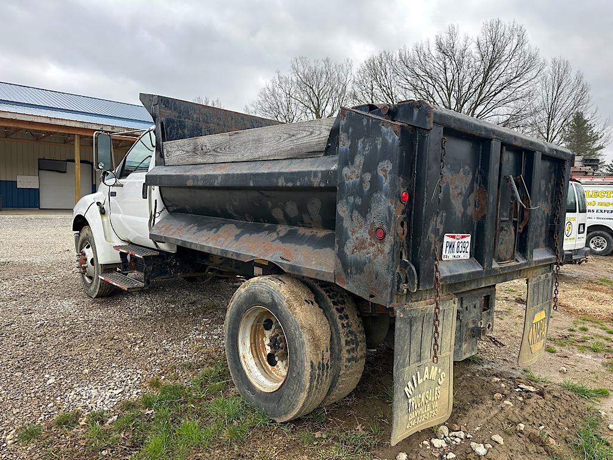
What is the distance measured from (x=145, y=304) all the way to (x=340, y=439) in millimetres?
3683

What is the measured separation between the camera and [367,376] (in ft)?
11.6

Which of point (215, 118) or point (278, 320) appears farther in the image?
point (215, 118)

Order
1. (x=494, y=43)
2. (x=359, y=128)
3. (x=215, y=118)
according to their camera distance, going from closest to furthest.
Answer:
(x=359, y=128), (x=215, y=118), (x=494, y=43)

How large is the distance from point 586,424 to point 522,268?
1.13 meters

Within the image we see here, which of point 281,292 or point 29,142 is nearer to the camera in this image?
point 281,292

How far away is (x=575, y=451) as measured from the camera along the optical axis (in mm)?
2620

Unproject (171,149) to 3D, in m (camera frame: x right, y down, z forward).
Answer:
(-1.30, -0.78, 4.12)

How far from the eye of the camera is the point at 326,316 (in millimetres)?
2635

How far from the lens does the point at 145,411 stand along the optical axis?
9.96 ft

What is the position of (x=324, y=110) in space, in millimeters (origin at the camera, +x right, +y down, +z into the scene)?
(1540, -10237, 36470)

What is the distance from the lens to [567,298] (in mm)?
6870

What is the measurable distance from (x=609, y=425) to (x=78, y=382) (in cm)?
394

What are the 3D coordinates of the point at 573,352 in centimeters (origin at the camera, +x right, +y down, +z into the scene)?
(275, 126, 440)

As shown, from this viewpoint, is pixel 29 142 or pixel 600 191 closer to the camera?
pixel 600 191

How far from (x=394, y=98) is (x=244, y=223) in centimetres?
2989

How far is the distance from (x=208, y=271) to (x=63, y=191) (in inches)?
924

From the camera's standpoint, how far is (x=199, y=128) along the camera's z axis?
4.61 meters

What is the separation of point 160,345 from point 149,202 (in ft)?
4.81

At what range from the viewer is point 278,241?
2.93 meters

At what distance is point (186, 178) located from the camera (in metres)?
3.73

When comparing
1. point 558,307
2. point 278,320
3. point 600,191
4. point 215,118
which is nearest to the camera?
point 278,320

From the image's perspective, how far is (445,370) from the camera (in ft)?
8.54
